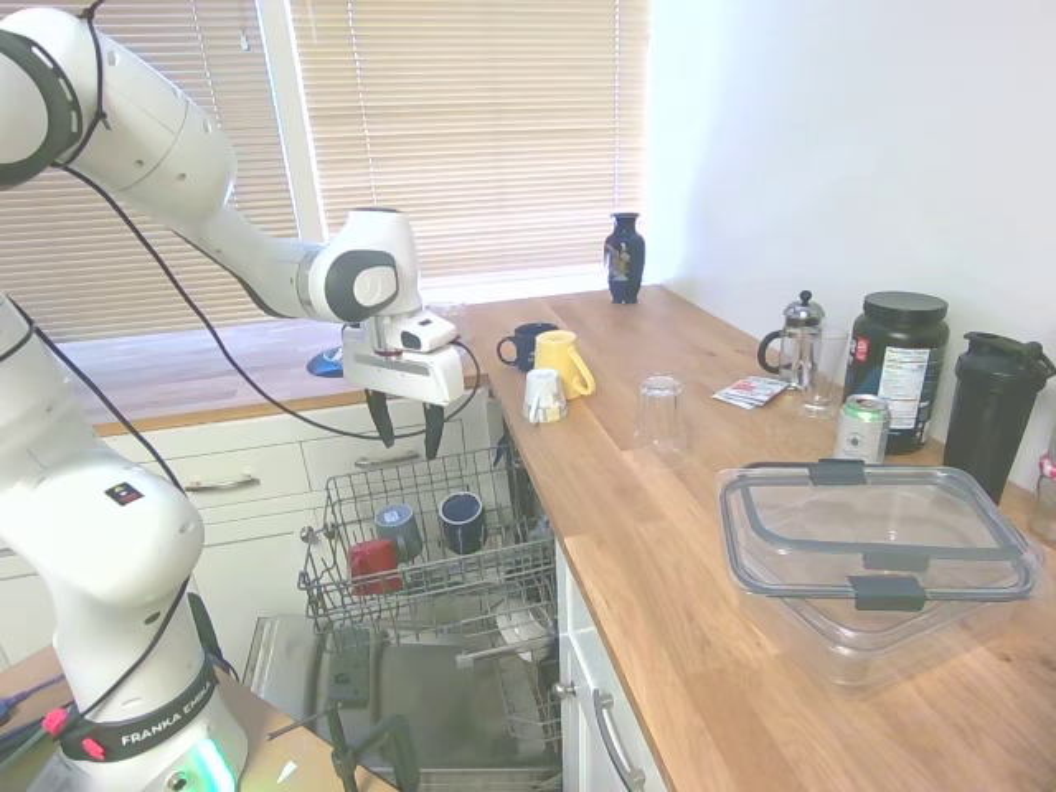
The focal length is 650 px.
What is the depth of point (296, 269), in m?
0.751
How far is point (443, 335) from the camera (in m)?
0.842
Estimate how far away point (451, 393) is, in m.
0.855
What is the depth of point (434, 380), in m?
0.855
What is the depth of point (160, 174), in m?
0.539
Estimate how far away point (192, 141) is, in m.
0.545
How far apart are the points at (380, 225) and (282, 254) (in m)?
0.121
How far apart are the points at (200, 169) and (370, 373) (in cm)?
40.1
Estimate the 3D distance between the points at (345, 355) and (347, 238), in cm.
21.8
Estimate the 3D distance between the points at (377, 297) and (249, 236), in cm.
16.0
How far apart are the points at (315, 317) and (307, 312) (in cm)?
1.1
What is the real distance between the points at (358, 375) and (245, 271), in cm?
22.6
